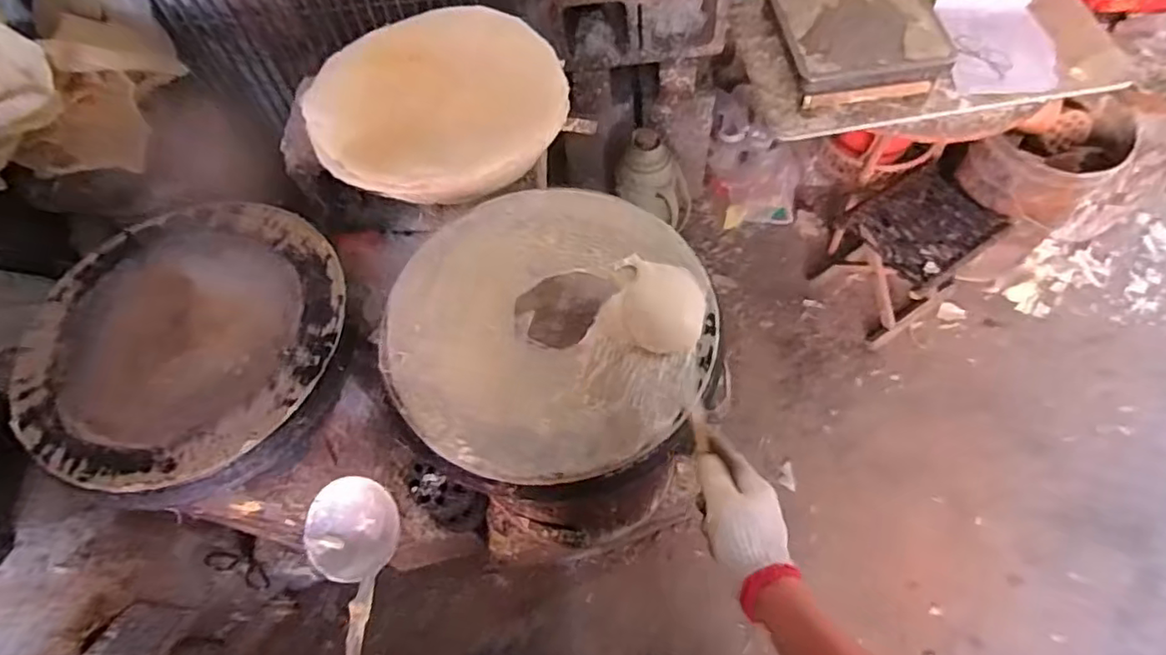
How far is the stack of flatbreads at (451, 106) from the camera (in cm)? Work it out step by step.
Endpoints: (299, 104), (569, 104)
True span ≈ 40.6 cm
Apparent span = 569 - 299 = 270 px
Focal length ≈ 610 px
Depth = focal length × true span / apparent span = 610 × 40.6 / 270 = 91.7 cm
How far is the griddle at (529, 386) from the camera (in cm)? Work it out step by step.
Endpoints: (378, 344), (718, 344)
True span ≈ 40.2 cm
Apparent span = 718 - 378 = 340 px
Depth = focal length × true span / apparent span = 610 × 40.2 / 340 = 72.1 cm
